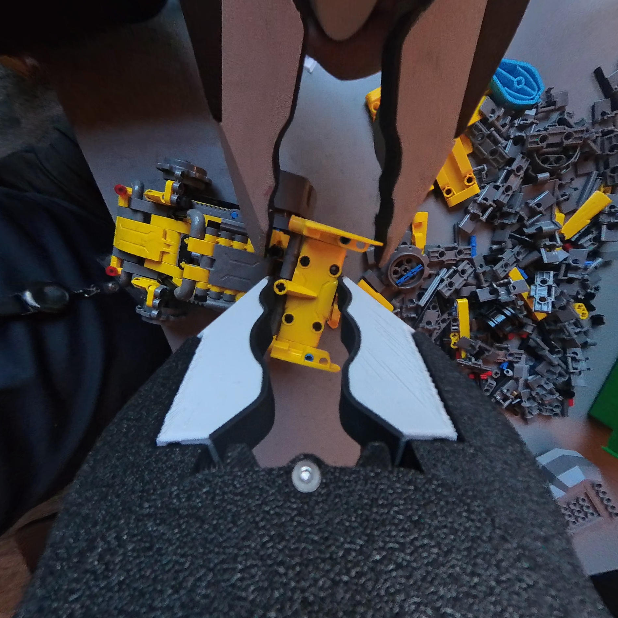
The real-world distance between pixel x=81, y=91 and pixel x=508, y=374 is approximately 444 mm.
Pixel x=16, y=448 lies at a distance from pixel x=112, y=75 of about 318 mm.
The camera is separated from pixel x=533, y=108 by 204 mm.
